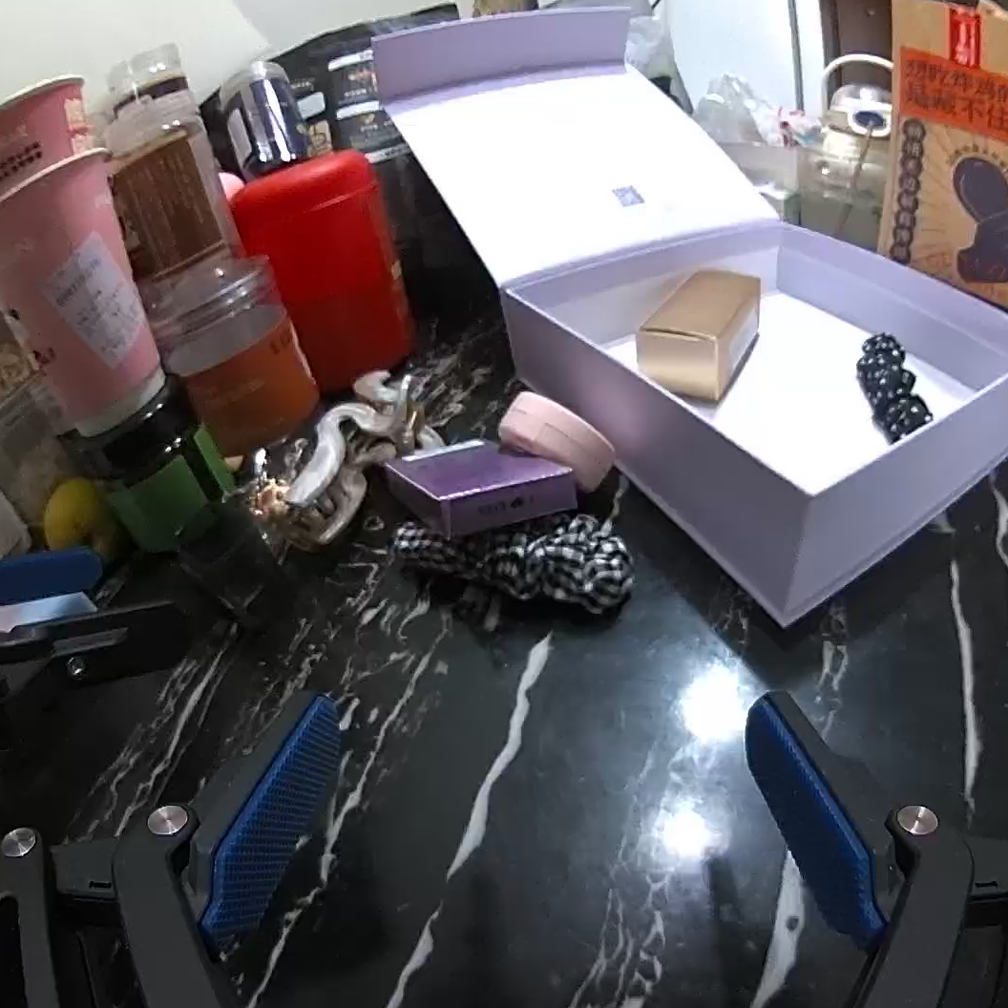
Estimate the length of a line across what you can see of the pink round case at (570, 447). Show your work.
Actual size ~ 4.9 cm
Opposite edges: (506, 412), (611, 470)
Size in pixels = sqrt((611 - 506)**2 + (470 - 412)**2) = 120 px
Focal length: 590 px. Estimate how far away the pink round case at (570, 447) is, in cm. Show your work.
Depth = focal length * actual size / size in pixels = 590 * 4.9 / 120 = 24.1 cm
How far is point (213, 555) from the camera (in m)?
0.21
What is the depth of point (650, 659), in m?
0.20
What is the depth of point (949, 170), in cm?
23.5
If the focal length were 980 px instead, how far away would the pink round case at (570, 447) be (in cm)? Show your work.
Depth = focal length * actual size / size in pixels = 980 * 4.9 / 120 = 40.0 cm
